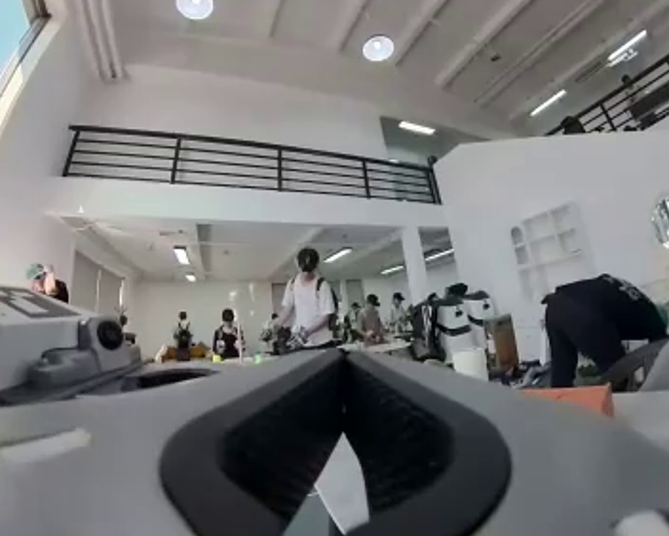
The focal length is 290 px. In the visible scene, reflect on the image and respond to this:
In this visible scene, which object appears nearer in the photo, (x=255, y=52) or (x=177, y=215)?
(x=177, y=215)

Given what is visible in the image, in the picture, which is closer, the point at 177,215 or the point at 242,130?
the point at 177,215

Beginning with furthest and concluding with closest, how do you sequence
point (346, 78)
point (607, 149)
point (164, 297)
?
point (164, 297) → point (346, 78) → point (607, 149)

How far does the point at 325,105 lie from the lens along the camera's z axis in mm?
4565

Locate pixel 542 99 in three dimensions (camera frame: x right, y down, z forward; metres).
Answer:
(5.591, -4.250, 5.666)

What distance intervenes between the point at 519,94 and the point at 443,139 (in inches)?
97.17

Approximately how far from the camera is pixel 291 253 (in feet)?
18.933

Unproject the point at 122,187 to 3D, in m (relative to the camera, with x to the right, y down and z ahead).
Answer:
(-2.649, -0.889, 3.028)

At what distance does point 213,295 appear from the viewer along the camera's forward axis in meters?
6.852

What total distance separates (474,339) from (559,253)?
5.044 ft

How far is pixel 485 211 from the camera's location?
3943mm

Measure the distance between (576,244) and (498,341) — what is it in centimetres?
152.6

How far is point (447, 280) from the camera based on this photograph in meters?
7.253

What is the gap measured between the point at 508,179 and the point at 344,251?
10.970 feet

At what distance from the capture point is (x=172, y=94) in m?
3.542

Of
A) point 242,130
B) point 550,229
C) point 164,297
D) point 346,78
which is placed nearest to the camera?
point 550,229

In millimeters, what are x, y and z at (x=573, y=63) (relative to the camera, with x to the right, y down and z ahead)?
(5897, -4710, 4522)

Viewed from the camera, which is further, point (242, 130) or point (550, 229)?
point (242, 130)

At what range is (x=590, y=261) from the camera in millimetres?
2643

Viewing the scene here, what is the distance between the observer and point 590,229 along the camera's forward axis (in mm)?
2610

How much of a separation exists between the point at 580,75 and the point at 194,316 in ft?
36.805

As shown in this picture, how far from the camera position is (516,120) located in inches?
268.25

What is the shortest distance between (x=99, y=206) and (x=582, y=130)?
7.307 m
